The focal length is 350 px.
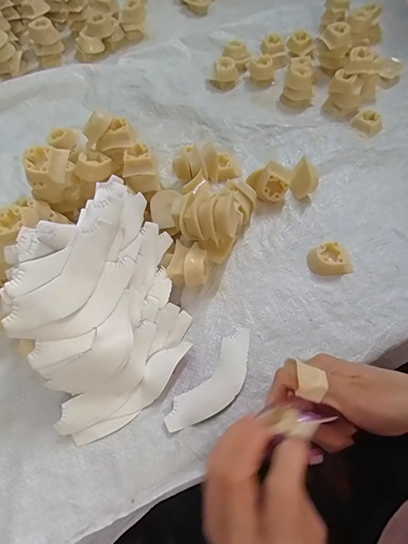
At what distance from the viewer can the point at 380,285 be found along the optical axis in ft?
1.225

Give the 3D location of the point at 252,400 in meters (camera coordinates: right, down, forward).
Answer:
(0.045, 0.121, 0.325)

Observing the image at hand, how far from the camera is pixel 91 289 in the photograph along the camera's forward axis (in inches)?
11.90

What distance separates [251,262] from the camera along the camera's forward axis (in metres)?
0.397

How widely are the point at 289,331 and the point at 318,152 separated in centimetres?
26.0

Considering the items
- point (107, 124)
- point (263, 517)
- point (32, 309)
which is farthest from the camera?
point (107, 124)

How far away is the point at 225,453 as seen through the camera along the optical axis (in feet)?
0.687

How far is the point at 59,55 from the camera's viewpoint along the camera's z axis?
1.949ft

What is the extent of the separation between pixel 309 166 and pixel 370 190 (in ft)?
0.296

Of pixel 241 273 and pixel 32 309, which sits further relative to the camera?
pixel 241 273

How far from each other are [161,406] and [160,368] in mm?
35

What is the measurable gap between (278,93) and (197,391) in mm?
466

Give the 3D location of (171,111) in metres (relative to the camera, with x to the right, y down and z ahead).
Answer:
(-0.049, -0.245, 0.526)

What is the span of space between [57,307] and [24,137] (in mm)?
361

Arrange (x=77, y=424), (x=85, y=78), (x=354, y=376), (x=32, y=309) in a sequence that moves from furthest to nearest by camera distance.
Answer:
1. (x=85, y=78)
2. (x=77, y=424)
3. (x=32, y=309)
4. (x=354, y=376)

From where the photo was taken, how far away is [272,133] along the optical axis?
488mm

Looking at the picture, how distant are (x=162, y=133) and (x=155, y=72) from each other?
0.135m

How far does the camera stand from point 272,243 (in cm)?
40.8

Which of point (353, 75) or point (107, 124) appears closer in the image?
point (107, 124)

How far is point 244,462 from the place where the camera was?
0.205 m

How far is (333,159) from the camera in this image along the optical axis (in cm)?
46.2

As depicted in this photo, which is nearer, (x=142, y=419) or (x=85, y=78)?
(x=142, y=419)

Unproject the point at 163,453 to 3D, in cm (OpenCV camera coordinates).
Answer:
(-3.5, 16.0, 30.9)
